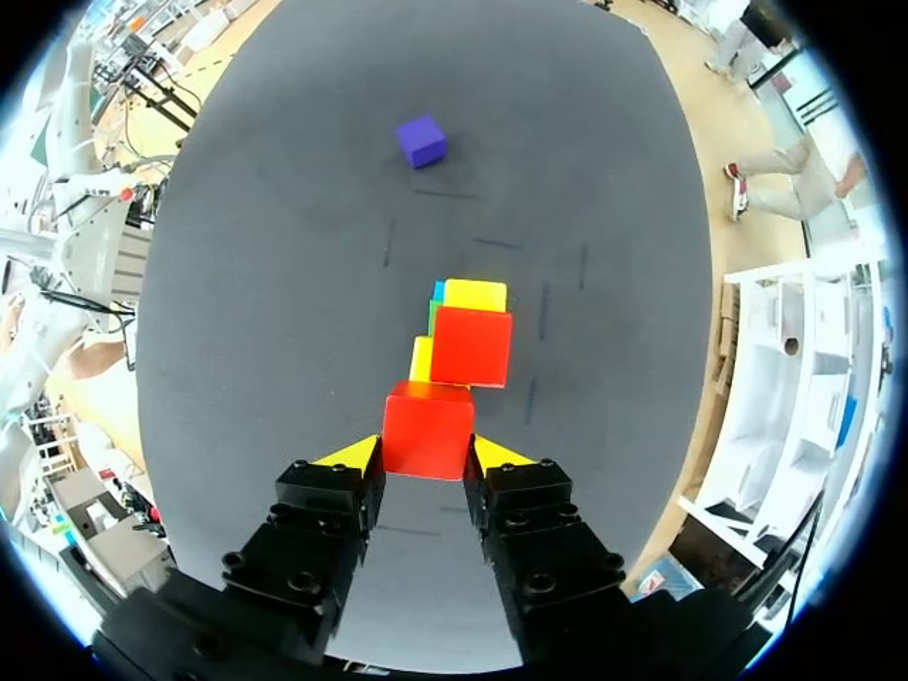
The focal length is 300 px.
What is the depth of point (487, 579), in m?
0.235
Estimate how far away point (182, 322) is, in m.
0.240
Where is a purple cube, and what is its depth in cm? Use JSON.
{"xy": [423, 142], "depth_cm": 20.3}
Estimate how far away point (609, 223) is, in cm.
22.8
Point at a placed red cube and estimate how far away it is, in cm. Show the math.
Pixel: (471, 346)
Edge pixels: (433, 343), (508, 351)
Apparent span = √((508 − 433)² + (351 − 343)²) = 75 px
Physical span ≈ 2.9 cm
Distance from the camera = focal length × physical span ÷ apparent span = 300 × 2.9 ÷ 75 = 11.6 cm
